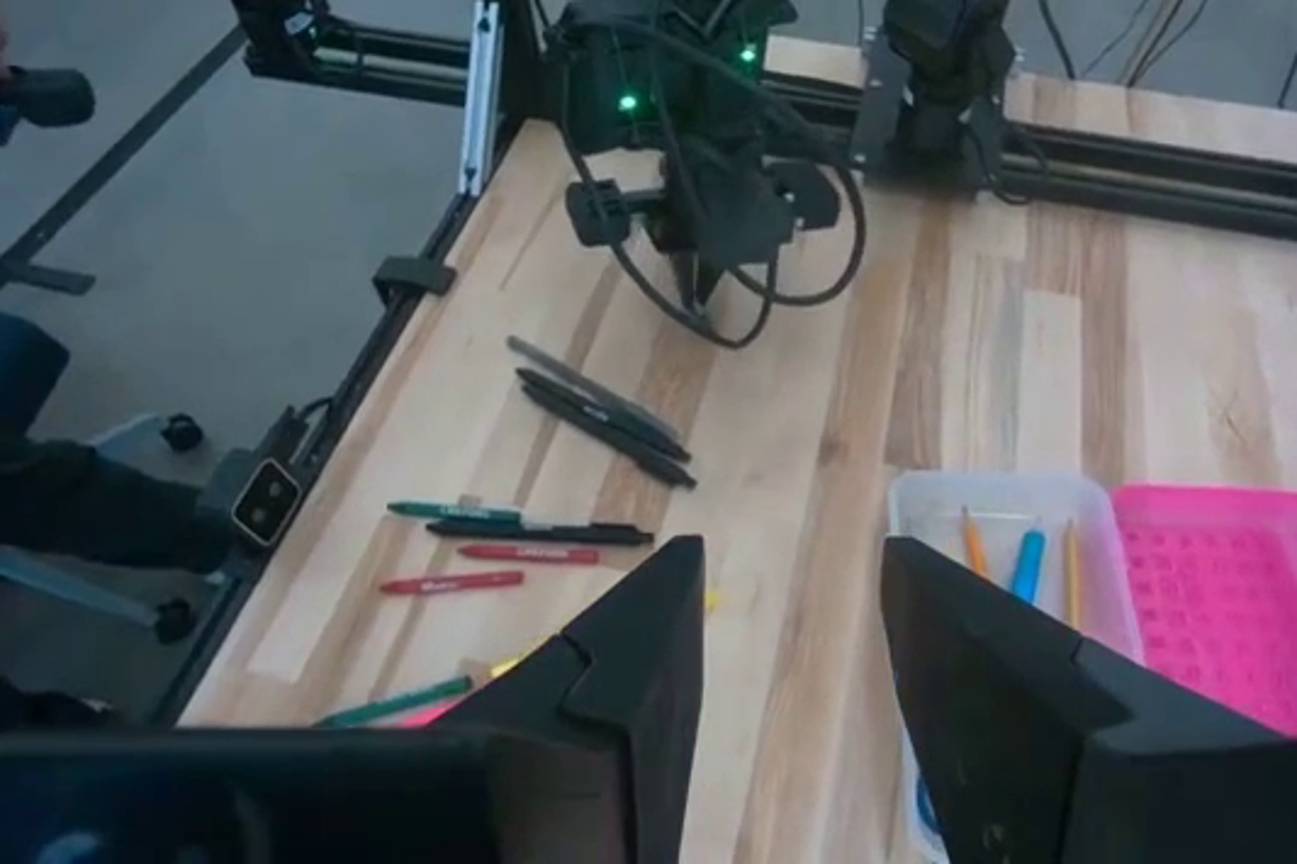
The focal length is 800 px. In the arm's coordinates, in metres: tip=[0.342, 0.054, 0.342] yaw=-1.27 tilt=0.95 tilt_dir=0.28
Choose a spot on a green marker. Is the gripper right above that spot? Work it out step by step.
Green marker: at (412, 509)
Going straight down, the gripper lands at: (720, 849)
Gap right in the picture ≈ -0.197 m
Gap up in the picture ≈ 0.192 m
Picture right, in the arm's axes = (cos(yaw), sin(yaw)) = (cos(-1.27), sin(-1.27)) = (0.296, -0.955)
Picture up, in the arm's axes = (-sin(yaw), cos(yaw)) = (0.955, 0.296)
Move = gap right × picture right + gap up × picture up = -0.197 × (0.296, -0.955) + 0.192 × (0.955, 0.296) = (0.125, 0.245) m
New position = tip + move = (0.342, 0.054) + (0.125, 0.245) = (0.467, 0.299) m
Length of the move = √(0.125² + 0.245²) = 0.275 m
Lined up (within 0.02 m)? 0.275 ≥ 0.02, so no
